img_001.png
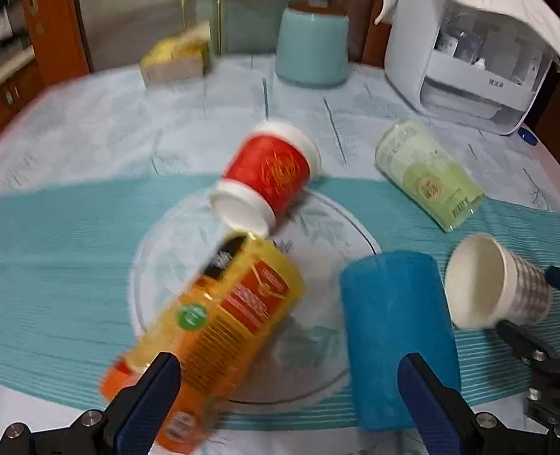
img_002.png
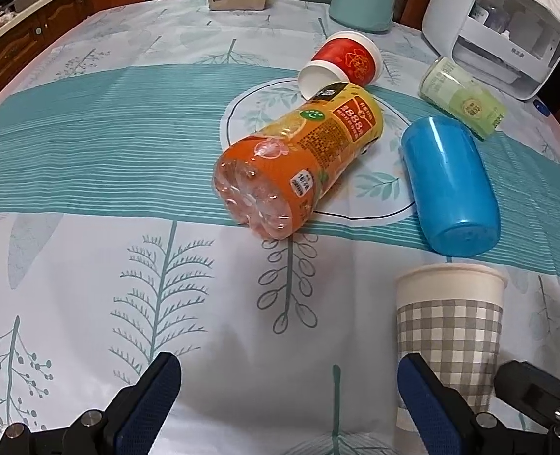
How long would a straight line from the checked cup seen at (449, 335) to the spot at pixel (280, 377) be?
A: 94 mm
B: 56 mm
A
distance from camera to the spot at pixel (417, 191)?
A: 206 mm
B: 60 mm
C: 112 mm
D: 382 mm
A
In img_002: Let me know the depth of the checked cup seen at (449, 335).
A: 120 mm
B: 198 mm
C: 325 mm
A
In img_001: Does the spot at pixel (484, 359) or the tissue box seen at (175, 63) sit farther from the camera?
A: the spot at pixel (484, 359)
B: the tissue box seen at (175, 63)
B
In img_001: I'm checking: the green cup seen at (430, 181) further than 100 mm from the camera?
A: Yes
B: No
A
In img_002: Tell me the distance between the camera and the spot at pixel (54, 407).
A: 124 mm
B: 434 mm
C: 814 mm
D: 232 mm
A
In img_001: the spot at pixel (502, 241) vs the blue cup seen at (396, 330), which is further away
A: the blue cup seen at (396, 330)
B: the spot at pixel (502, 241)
B
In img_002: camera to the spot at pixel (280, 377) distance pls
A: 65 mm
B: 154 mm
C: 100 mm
B
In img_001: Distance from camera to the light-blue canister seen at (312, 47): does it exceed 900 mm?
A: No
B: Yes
A
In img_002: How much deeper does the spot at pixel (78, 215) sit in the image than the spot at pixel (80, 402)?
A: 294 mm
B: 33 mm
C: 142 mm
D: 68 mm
D
